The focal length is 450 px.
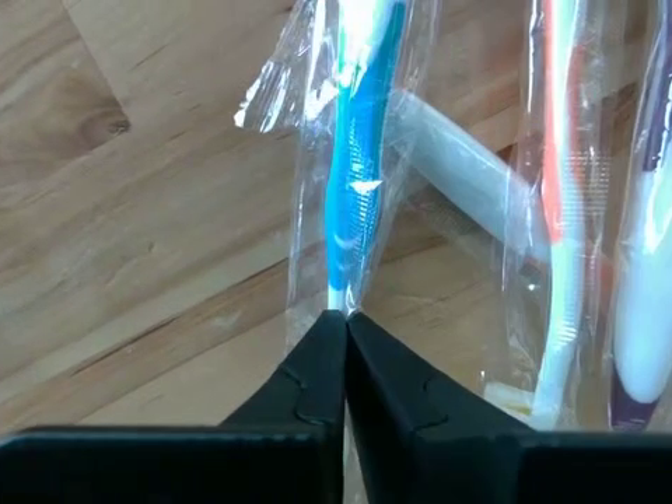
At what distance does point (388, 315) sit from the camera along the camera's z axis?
0.115 metres

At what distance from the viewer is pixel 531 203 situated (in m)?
0.108

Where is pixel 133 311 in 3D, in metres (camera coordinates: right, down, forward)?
(-0.050, 0.015, 0.109)

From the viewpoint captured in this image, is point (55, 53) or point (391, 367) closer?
point (391, 367)

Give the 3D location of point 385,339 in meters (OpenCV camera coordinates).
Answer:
(0.009, 0.017, 0.087)

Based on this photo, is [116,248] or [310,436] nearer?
[310,436]

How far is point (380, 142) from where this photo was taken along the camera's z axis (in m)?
0.100

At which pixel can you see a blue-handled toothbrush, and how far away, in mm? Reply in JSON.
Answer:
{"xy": [357, 154], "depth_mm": 100}

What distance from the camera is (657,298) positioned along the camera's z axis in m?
0.110

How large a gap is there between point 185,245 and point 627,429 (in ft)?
0.391

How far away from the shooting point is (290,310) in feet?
0.370

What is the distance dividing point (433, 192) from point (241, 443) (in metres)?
0.086

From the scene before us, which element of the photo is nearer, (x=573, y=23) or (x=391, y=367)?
(x=391, y=367)

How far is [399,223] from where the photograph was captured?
11.0cm

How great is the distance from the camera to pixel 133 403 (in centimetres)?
11.3

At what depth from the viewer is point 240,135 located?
103mm

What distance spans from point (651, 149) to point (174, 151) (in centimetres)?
10.8

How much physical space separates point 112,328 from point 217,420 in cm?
3.6
